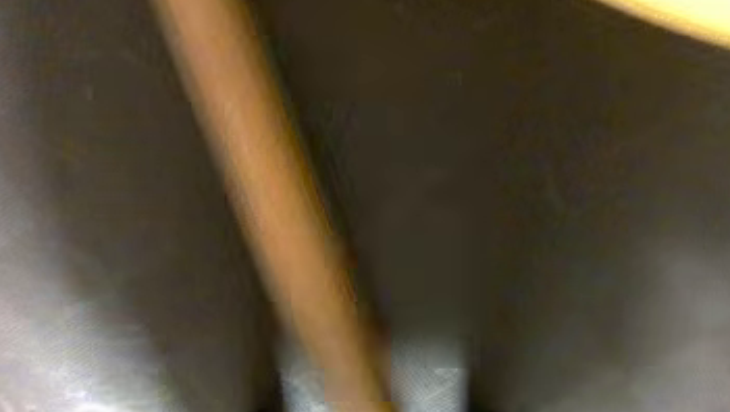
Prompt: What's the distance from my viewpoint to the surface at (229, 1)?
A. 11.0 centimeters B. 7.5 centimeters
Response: B

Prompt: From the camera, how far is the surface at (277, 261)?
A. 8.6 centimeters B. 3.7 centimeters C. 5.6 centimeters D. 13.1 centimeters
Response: A

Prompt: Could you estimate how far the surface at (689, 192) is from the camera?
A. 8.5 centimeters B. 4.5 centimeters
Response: A

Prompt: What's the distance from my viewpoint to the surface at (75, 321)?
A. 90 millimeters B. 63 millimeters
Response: A

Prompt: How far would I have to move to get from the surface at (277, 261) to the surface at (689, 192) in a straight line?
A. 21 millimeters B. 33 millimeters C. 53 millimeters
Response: C

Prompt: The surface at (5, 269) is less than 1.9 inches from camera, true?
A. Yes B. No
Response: B

